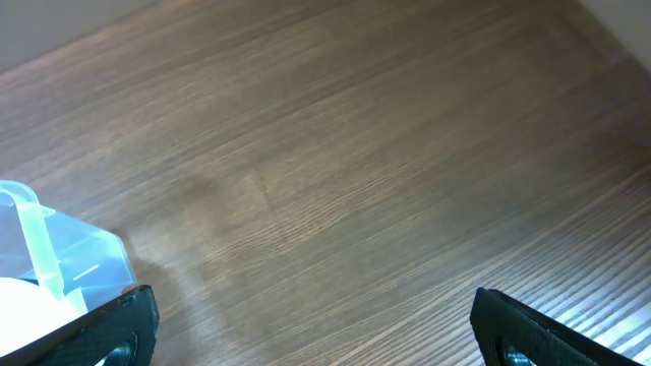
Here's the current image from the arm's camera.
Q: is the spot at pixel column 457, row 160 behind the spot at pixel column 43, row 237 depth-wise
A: yes
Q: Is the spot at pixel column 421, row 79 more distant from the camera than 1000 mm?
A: no
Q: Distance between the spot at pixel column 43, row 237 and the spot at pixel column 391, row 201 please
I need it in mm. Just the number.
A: 311
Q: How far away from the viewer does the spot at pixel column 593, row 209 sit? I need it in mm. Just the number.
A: 356
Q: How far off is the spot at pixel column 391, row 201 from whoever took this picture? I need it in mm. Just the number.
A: 369
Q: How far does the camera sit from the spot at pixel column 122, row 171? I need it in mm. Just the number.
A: 392
